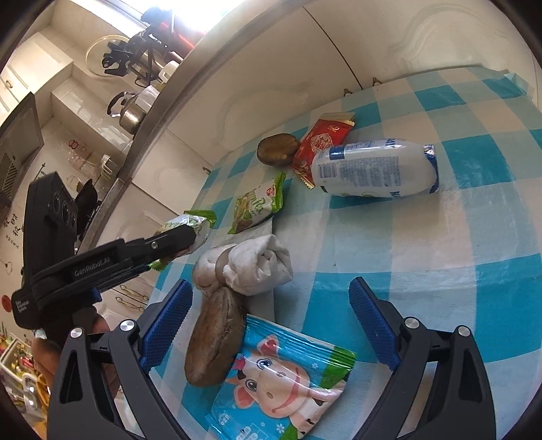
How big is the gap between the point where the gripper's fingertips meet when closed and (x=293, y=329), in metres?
0.040

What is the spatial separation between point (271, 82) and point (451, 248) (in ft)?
1.105

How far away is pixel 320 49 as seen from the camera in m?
0.218

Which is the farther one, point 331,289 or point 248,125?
point 248,125

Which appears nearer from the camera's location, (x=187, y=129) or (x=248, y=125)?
(x=248, y=125)

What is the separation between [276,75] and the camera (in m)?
0.275

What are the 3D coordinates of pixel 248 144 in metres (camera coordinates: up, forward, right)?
(0.163, 0.406, -0.049)

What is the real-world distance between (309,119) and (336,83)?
0.077 m

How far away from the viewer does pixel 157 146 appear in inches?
18.94

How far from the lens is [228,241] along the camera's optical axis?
22.5 centimetres

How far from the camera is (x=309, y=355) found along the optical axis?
0.097 m

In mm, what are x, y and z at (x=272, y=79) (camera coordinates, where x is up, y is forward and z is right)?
(237, 282, 0)

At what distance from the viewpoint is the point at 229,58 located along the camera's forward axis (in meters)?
0.255

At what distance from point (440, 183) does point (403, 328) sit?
0.367 ft

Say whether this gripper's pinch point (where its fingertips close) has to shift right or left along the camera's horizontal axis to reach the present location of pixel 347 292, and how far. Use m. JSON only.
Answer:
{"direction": "right", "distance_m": 0.047}

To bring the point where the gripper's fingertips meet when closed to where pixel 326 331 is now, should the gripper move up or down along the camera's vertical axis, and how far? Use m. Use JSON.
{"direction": "down", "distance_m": 0.032}

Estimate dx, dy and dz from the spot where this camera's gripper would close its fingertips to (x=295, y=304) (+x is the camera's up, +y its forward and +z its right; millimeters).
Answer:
(-22, 14, 16)

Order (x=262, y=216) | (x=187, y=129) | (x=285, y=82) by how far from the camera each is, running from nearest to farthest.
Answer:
(x=262, y=216), (x=285, y=82), (x=187, y=129)

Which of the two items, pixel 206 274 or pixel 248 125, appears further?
pixel 248 125

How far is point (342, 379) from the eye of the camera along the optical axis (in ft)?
0.267

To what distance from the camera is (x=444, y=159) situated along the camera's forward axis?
11.8cm

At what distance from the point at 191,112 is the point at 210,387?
1.514 ft

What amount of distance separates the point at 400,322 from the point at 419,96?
9.73 inches

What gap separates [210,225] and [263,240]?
73 millimetres

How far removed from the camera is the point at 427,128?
14.2cm

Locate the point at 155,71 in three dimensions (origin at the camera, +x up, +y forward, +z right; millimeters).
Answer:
(613, 568, -471)

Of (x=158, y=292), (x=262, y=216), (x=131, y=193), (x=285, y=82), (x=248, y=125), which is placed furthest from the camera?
(x=131, y=193)
